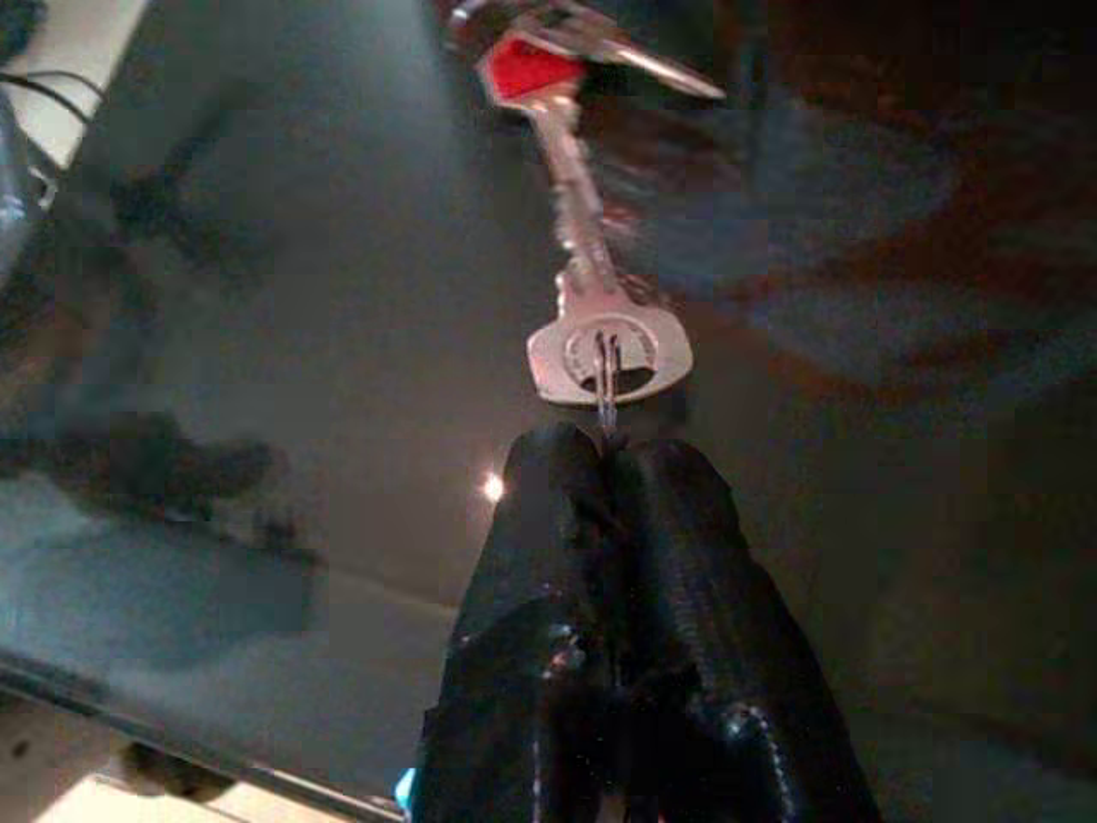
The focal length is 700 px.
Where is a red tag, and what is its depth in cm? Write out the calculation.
Pixel: (520, 67)
Edge pixels: (526, 42), (540, 88)
Span in pixels = sqrt((540 - 526)**2 + (88 - 42)**2) = 48 px
Real span ~ 1.0 cm
Distance = focal length * real span / span in pixels = 700 * 1.0 / 48 = 14.6 cm
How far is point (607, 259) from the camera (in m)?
0.128
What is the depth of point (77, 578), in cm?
16.9
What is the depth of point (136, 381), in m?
0.186
